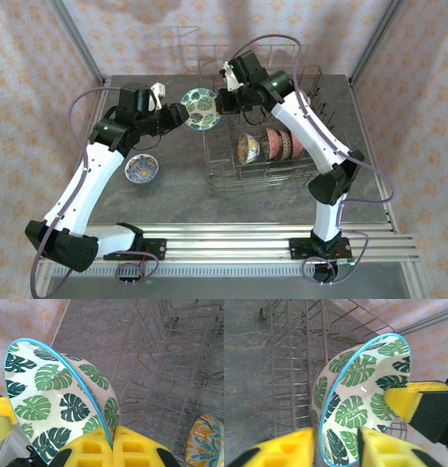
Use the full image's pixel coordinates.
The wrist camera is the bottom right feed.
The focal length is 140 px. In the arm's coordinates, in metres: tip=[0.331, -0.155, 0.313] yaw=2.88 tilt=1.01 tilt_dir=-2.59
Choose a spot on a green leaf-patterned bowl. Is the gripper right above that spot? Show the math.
Green leaf-patterned bowl: pixel (360, 400)
Spot straight below the gripper: (236, 420)
Error right in the picture ≈ 0.076 m
Error up in the picture ≈ 0.029 m
Picture right, in the arm's axes = (cos(yaw), sin(yaw)) = (cos(2.88), sin(2.88)) = (-0.966, 0.259)
Picture up, in the arm's axes = (-sin(yaw), cos(yaw)) = (-0.259, -0.966)
Move = error right × picture right + error up × picture up = 0.076 × (-0.966, 0.259) + 0.029 × (-0.259, -0.966) = (-0.081, -0.008) m
New position = tip + move = (0.331, -0.155) + (-0.081, -0.008) = (0.250, -0.163) m
Distance to move = √((-0.081)² + (-0.008)²) = 0.081 m
Lined up (within 0.02 m)? 0.081 ≥ 0.02, so no
